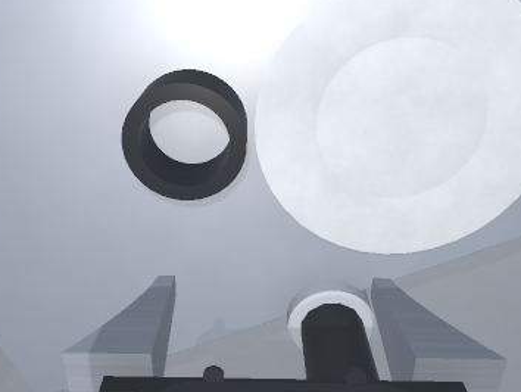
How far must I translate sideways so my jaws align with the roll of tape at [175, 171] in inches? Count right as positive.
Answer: -2.8
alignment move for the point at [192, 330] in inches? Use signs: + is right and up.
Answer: [-2.6, -11.3]
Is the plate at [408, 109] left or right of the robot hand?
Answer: right
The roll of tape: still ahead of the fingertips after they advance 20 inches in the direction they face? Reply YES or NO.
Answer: NO
